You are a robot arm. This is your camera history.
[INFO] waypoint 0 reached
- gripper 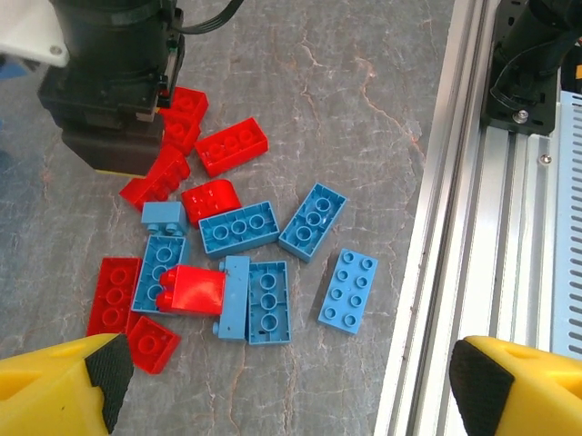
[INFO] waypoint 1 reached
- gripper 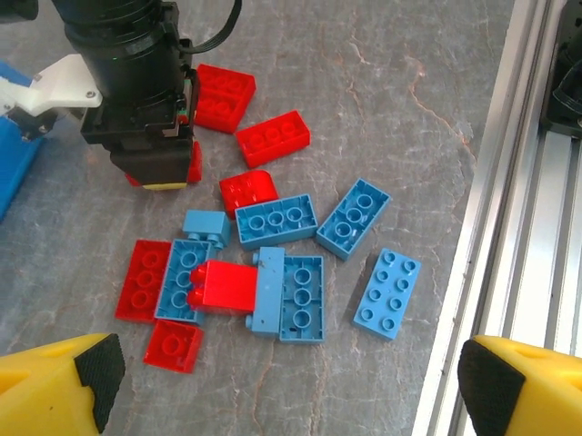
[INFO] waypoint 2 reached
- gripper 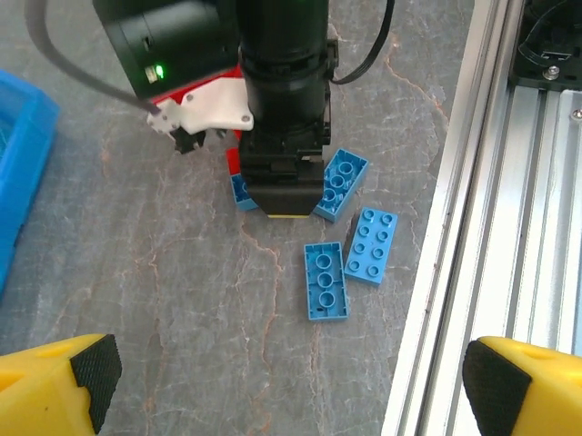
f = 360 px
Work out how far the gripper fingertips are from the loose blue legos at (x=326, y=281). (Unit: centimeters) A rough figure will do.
roughly 21 cm
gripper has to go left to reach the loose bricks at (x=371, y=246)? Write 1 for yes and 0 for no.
0
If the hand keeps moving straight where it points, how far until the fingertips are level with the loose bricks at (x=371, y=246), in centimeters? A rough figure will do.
20 cm in the pointing direction.
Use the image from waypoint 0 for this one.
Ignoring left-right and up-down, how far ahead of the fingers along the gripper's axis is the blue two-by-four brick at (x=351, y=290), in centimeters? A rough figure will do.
Roughly 16 cm.
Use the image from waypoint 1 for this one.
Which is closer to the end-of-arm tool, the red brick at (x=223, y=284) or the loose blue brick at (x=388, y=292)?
The red brick, it's closer.
